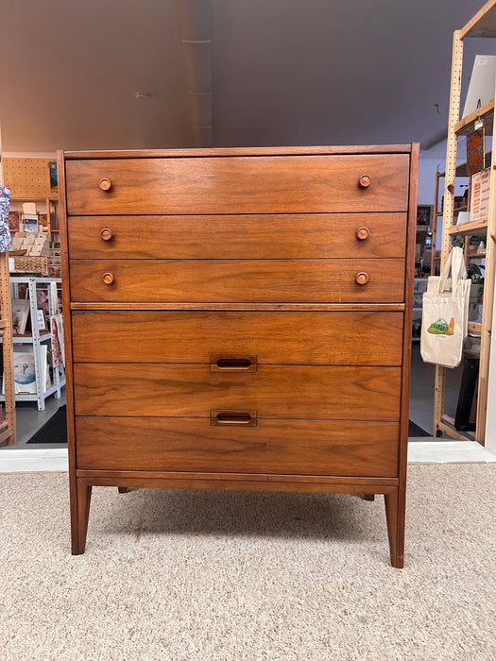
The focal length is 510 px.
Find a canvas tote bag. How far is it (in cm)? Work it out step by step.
Location: (446, 313)
Edge pixels: (438, 364), (455, 247)
Size in pixels = √((455 − 438)² + (364 − 247)²) = 118 px
Physical size ≈ 60.6 cm
Depth = focal length × physical size ÷ size in pixels = 510 × 60.6 ÷ 118 = 261.9 cm
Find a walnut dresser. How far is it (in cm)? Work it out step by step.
Location: (240, 320)
Edge pixels: (59, 167), (404, 462)
Size in pixels = √((404 − 59)² + (462 − 167)²) = 454 px
Physical size ≈ 127.3 cm
Depth = focal length × physical size ÷ size in pixels = 510 × 127.3 ÷ 454 = 143.0 cm
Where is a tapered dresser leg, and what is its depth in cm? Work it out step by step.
Location: (395, 527)
Edge pixels: (393, 492), (398, 568)
Size in pixels = √((398 − 393)² + (568 − 492)²) = 76 px
Physical size ≈ 21.5 cm
Depth = focal length × physical size ÷ size in pixels = 510 × 21.5 ÷ 76 = 144.3 cm
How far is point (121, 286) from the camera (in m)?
1.436
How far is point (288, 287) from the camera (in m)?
1.406
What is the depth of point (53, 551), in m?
1.505
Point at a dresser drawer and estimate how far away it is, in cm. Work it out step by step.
Location: (238, 185)
Edge pixels: (68, 188), (405, 182)
Size in pixels = √((405 − 68)² + (188 − 182)²) = 337 px
Physical size ≈ 92.4 cm
Depth = focal length × physical size ÷ size in pixels = 510 × 92.4 ÷ 337 = 139.8 cm
